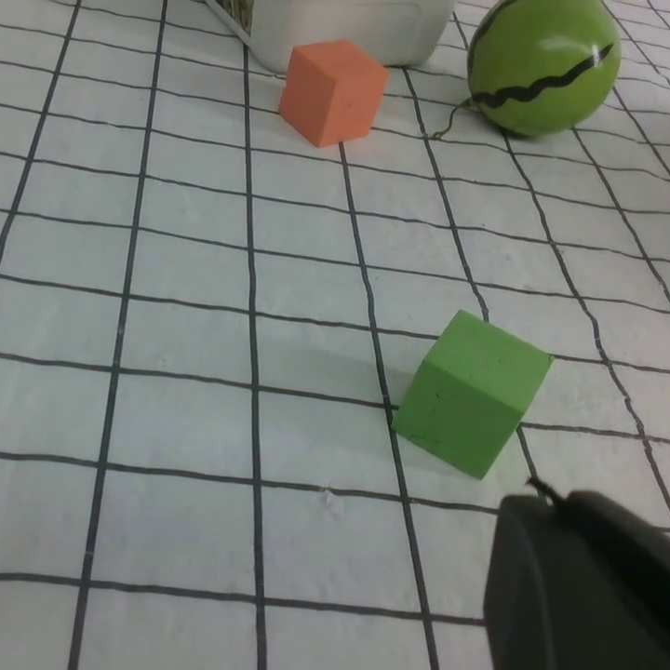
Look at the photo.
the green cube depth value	10.4 inches.
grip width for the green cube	1.3 inches.
